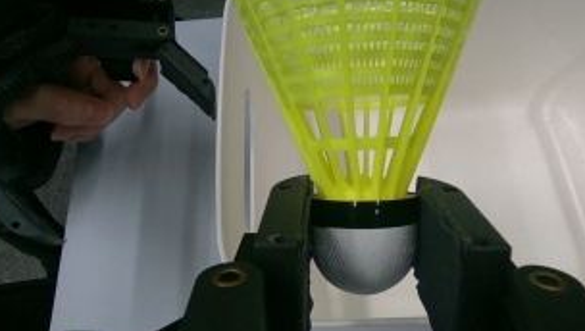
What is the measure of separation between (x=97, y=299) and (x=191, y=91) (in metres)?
0.173

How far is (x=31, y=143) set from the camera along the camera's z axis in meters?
0.271

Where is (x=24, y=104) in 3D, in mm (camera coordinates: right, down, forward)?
(-140, -31, 228)

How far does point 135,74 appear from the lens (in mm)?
246

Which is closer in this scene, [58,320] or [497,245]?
[497,245]

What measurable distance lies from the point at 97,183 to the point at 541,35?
0.344 meters

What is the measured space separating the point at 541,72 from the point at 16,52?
333mm

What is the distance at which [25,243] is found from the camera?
7.43 inches

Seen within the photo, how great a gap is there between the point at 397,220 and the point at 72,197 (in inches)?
12.14

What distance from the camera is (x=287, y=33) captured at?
0.081m

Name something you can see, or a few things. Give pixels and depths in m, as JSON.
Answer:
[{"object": "yellow plastic shuttlecock", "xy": [351, 83], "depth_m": 0.081}]

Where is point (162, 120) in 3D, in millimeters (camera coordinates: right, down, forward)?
(-106, -37, 354)

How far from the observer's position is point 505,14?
0.866 ft

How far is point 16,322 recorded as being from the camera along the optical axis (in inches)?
18.61

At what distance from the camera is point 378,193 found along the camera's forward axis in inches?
3.56

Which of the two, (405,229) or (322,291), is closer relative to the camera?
(405,229)

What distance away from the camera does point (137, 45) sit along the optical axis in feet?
0.730

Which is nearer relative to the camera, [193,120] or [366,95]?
[366,95]
